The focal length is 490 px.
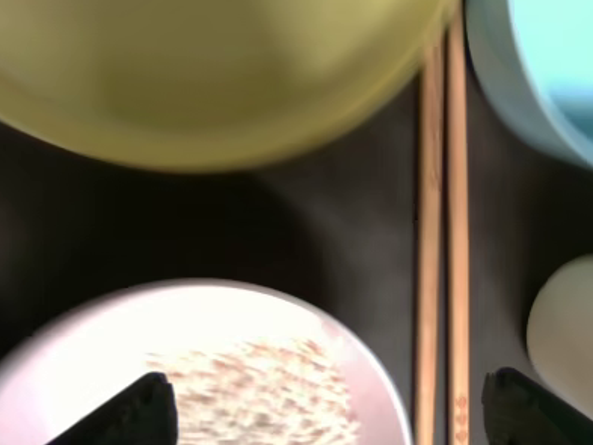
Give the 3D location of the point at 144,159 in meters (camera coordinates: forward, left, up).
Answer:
(0.143, 0.043, 0.018)

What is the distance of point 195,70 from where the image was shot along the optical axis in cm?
16.1

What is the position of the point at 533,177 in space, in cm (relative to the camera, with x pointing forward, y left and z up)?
(18.4, -9.2, 1.7)

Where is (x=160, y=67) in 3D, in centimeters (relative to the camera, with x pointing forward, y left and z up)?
(15.9, 4.3, 5.0)

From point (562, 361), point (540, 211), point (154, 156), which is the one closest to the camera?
point (154, 156)

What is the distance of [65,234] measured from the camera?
0.527 ft

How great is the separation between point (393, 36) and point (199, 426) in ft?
0.465

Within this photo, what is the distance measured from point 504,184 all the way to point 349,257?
2.61 inches

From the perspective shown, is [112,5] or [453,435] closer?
[112,5]

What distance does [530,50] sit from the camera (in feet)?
0.571

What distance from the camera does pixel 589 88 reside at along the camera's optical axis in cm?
17.9

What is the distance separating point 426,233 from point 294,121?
6.2 cm

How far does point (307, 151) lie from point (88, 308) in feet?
0.293

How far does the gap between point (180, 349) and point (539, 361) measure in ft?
0.440

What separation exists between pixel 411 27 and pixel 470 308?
0.105 meters

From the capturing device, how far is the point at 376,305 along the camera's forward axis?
0.180 meters

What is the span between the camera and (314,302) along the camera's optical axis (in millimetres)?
176

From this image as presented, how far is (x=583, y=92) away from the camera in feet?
0.586

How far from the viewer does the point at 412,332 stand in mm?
183

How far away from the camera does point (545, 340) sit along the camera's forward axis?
0.176 meters

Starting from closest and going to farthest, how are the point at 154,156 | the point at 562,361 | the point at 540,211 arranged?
the point at 154,156 → the point at 562,361 → the point at 540,211

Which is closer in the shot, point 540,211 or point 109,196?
point 109,196
